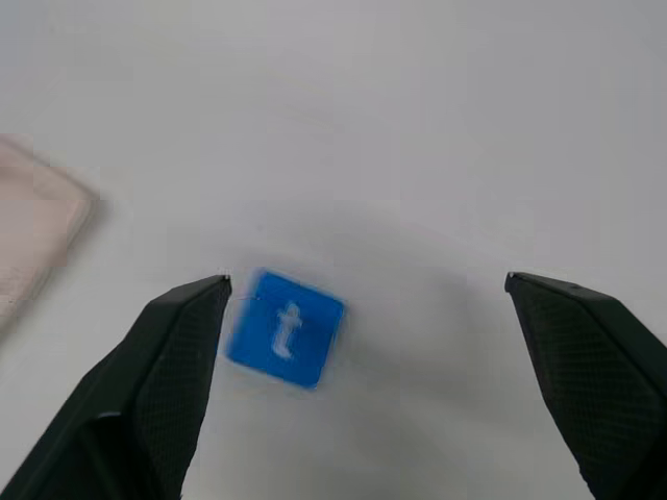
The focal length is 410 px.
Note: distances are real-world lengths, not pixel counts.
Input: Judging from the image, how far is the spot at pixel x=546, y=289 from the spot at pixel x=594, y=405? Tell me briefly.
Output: Somewhere around 2.5 centimetres.
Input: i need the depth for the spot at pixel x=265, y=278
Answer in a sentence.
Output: It's 14.5 centimetres away.
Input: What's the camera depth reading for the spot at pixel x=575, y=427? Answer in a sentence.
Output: I'd estimate 7.5 centimetres.
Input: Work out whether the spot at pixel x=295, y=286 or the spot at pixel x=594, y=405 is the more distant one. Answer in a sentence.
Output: The spot at pixel x=295, y=286 is farther.
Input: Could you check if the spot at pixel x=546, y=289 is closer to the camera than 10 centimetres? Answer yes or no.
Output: Yes
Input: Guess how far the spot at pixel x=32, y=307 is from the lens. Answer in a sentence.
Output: I'd estimate 14.3 centimetres.
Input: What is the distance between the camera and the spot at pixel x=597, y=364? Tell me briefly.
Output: Somewhere near 7.0 centimetres.
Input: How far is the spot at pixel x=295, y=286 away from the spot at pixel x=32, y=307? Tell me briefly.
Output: 9.3 centimetres
